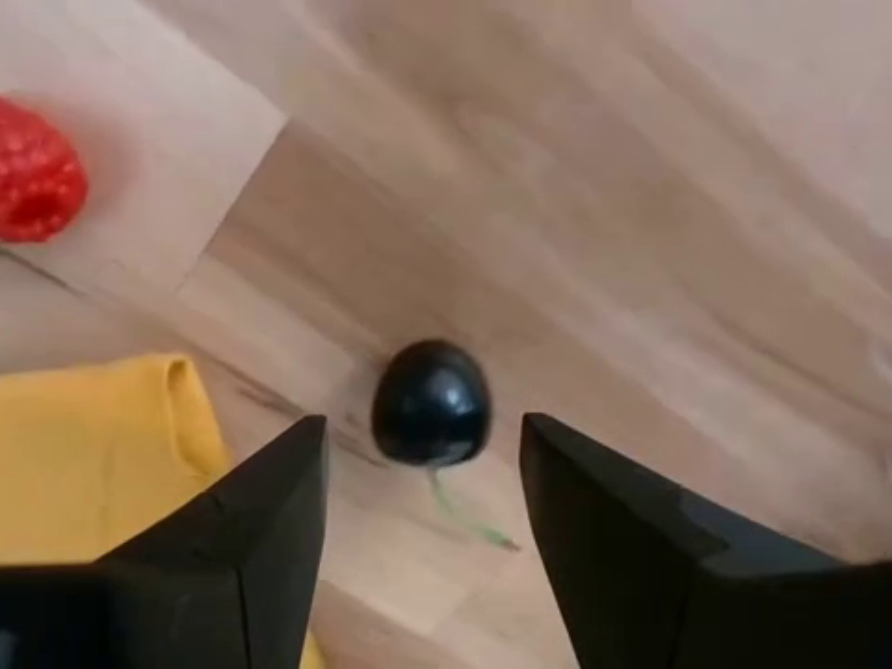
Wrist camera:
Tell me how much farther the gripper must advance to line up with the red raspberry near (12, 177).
0.6 centimeters
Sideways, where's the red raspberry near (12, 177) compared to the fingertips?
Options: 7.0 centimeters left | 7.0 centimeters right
7.0 centimeters left
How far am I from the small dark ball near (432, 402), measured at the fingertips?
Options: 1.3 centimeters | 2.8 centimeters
1.3 centimeters
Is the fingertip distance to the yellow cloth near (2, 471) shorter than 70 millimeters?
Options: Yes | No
No
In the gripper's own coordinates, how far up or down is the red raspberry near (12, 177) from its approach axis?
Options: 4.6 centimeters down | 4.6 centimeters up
4.6 centimeters up
